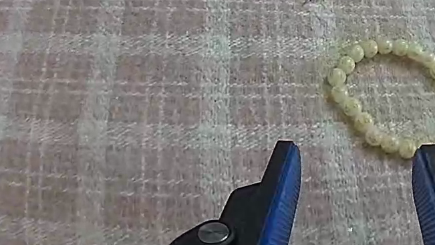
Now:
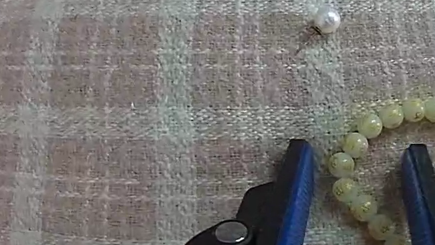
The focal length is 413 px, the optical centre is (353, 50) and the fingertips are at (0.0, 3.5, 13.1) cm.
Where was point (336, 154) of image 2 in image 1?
[333, 69]
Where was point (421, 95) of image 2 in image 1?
[389, 38]
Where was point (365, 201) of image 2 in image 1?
[352, 101]
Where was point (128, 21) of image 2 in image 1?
out of view
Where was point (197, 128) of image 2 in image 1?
[232, 50]
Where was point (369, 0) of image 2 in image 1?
out of view
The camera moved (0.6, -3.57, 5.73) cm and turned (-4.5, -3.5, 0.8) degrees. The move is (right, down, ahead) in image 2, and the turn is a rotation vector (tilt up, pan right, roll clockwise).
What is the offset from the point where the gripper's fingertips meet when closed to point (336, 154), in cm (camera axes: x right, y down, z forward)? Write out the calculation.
In image 1: (333, 69)
Lens distortion: small
Corrected for the turn = (333, 69) rotated by (4.5, 3.5, -0.8) degrees = (358, 37)
Shift in y = 37 − 154 = -117 px
Pixels from centre = 37 − 50 = -13 px
Depth = (focal length × move down − pixels from centre × move ahead) ÷ shift = (413 × (-3.57) − (-13) × 5.73) ÷ (-117) = (-1474.41 − (-74.49)) ÷ (-117) = -1399.92 ÷ (-117) = 12.0 cm
Right of the camera = (x − centre x) × depth ÷ focal length = (336 − 353) × 12.0 ÷ 413 = -0.5 cm
Down from the camera = (y − centre y) × depth ÷ focal length = (154 − 50) × 12.0 ÷ 413 = 3.0 cm
Offset = (right, down, depth) − fingertips = (-0.5, 3.0, 12.0) − (0.0, 3.5, 13.1) = (-0.5, -0.5, -1.1) cm
Between the fingers? yes
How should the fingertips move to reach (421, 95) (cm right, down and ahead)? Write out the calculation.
In image 1: (389, 38)
Lens distortion: small
Corrected for the turn = (389, 38) rotated by (4.5, 3.5, -0.8) degrees = (414, 4)
Shift in y = 4 − 95 = -91 px
Pixels from centre = 4 − 50 = -46 px
Depth = (focal length × move down − pixels from centre × move ahead) ÷ shift = (413 × (-3.57) − (-46) × 5.73) ÷ (-91) = (-1474.41 − (-263.58)) ÷ (-91) = -1210.83 ÷ (-91) = 13.3 cm
Right of the camera = (x − centre x) × depth ÷ focal length = (421 − 353) × 13.3 ÷ 413 = 2.2 cm
Down from the camera = (y − centre y) × depth ÷ focal length = (95 − 50) × 13.3 ÷ 413 = 1.4 cm
Offset = (right, down, depth) − fingertips = (2.2, 1.4, 13.3) − (0.0, 3.5, 13.1) = (2.2, -2.1, 0.2) cm
Between the fingers? no
